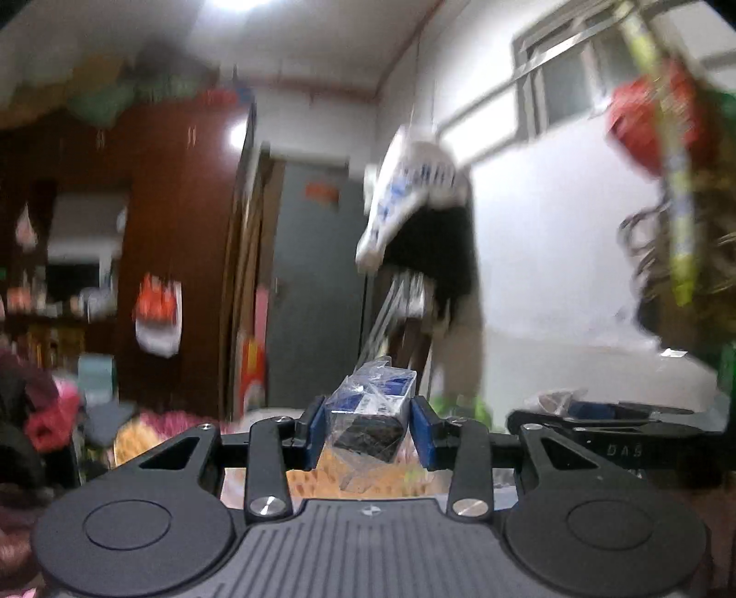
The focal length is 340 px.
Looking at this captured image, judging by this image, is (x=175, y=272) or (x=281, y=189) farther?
(x=281, y=189)

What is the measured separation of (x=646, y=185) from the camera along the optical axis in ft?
1.896

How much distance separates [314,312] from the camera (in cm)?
261.8

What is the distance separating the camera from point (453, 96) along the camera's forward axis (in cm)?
147.8

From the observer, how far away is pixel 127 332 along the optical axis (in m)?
1.894

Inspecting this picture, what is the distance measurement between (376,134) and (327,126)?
0.451 m

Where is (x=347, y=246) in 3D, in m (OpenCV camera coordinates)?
(-0.166, -0.628, 2.653)

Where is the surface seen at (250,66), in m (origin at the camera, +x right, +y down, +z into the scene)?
(-1.050, -2.326, 2.272)

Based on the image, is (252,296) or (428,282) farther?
(252,296)

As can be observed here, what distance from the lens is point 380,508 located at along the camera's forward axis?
62 mm

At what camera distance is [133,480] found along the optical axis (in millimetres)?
59

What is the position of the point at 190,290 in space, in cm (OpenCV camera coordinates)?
(-116.3, -23.4, 202.6)

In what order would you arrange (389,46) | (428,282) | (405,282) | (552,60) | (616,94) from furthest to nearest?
(389,46) → (405,282) → (428,282) → (552,60) → (616,94)

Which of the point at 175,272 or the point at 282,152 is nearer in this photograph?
the point at 175,272

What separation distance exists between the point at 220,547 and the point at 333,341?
104.50 inches

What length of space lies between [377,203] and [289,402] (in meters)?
1.871

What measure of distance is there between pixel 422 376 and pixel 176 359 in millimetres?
1578

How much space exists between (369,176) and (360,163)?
4.469 feet

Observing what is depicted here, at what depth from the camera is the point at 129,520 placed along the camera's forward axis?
0.150 ft

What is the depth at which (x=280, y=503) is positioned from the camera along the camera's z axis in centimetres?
6.3

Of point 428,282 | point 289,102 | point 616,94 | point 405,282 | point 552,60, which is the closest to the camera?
point 616,94

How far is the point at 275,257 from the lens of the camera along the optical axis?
2482 mm

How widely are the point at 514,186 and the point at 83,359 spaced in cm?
259.8
